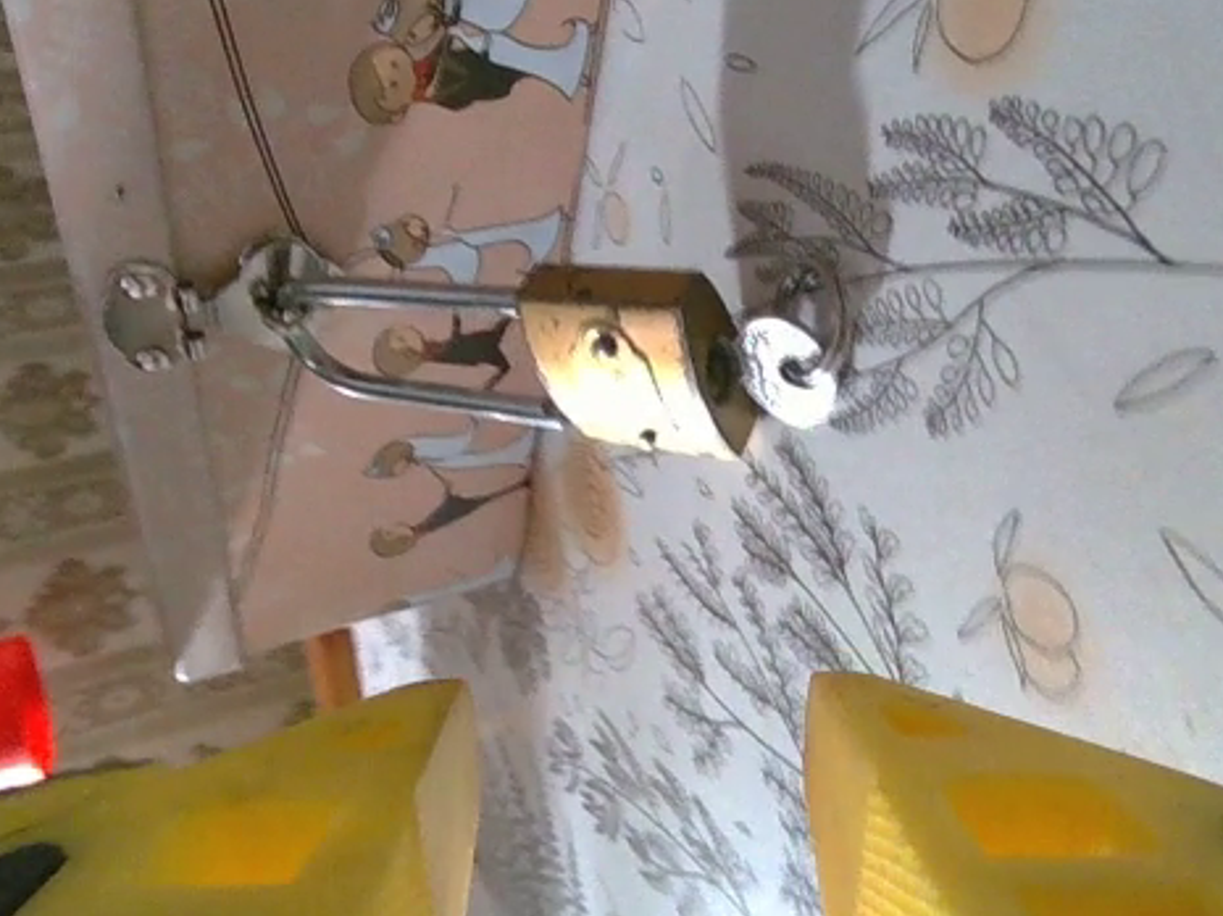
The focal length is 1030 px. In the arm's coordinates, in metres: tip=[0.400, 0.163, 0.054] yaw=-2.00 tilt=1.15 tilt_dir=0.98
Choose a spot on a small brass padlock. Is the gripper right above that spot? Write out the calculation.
Small brass padlock: pixel (622, 364)
Spot straight below the gripper: (996, 614)
Gap right in the image ~ -0.045 m
Gap up in the image ~ 0.019 m
Image right, in the arm's axes = (cos(yaw), sin(yaw)) = (cos(-2.00), sin(-2.00)) = (-0.416, -0.909)
Image up, in the arm's axes = (-sin(yaw), cos(yaw)) = (0.909, -0.416)
Move = gap right * image right + gap up * image up = -0.045 * (-0.416, -0.909) + 0.019 * (0.909, -0.416) = (0.036, 0.033) m
Goal = tip + move = (0.400, 0.163) + (0.036, 0.033) = (0.436, 0.196) m
Length of the move = sqrt(0.036**2 + 0.033**2) = 0.049 m
Lined up (within 0.02 m)? 0.049 >= 0.02, so no
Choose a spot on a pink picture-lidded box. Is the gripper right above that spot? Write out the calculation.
Pink picture-lidded box: pixel (332, 22)
Spot straight below the gripper: (996, 614)
Gap right in the image ~ -0.086 m
Gap up in the image ~ 0.062 m
Image right, in the arm's axes = (cos(yaw), sin(yaw)) = (cos(-2.00), sin(-2.00)) = (-0.416, -0.909)
Image up, in the arm's axes = (-sin(yaw), cos(yaw)) = (0.909, -0.416)
Move = gap right * image right + gap up * image up = -0.086 * (-0.416, -0.909) + 0.062 * (0.909, -0.416) = (0.092, 0.052) m
Goal = tip + move = (0.400, 0.163) + (0.092, 0.052) = (0.492, 0.215) m
Length of the move = sqrt(0.092**2 + 0.052**2) = 0.106 m
Lined up (within 0.02 m)? 0.106 >= 0.02, so no
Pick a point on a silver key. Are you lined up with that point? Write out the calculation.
Silver key: pixel (782, 369)
Spot straight below the gripper: (996, 614)
Gap right in the image ~ -0.038 m
Gap up in the image ~ 0.017 m
Image right, in the arm's axes = (cos(yaw), sin(yaw)) = (cos(-2.00), sin(-2.00)) = (-0.416, -0.909)
Image up, in the arm's axes = (-sin(yaw), cos(yaw)) = (0.909, -0.416)
Move = gap right * image right + gap up * image up = -0.038 * (-0.416, -0.909) + 0.017 * (0.909, -0.416) = (0.031, 0.027) m
Goal = tip + move = (0.400, 0.163) + (0.031, 0.027) = (0.431, 0.190) m
Length of the move = sqrt(0.031**2 + 0.027**2) = 0.041 m
Lined up (within 0.02 m)? 0.041 >= 0.02, so no
